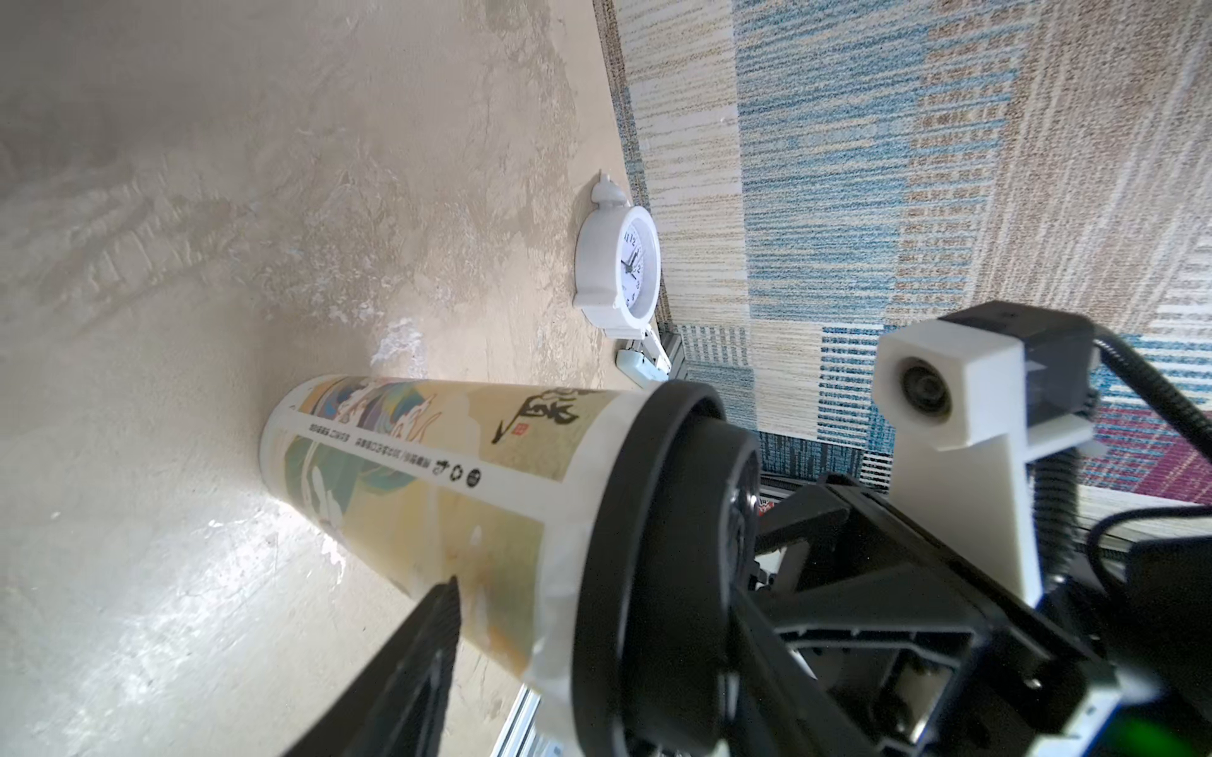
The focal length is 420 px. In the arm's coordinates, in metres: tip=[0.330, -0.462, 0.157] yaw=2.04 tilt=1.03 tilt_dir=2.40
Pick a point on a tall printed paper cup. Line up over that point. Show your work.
Tall printed paper cup: at (452, 477)
Spot straight below the gripper: (586, 607)
Error right in the picture ≈ -0.006 m
Error up in the picture ≈ 0.023 m
Picture right, in the arm's axes = (cos(yaw), sin(yaw)) = (cos(2.04), sin(2.04)) = (-0.452, 0.892)
Picture up, in the arm's axes = (-sin(yaw), cos(yaw)) = (-0.892, -0.452)
Move = error right × picture right + error up × picture up = -0.006 × (-0.452, 0.892) + 0.023 × (-0.892, -0.452) = (-0.018, -0.016) m
Goal = tip + move = (0.330, -0.462) + (-0.018, -0.016) = (0.312, -0.478) m
Length of the move = √((-0.018)² + (-0.016)²) = 0.024 m
Lined up before the move (within 0.02 m)? 0.024 ≥ 0.02, so no
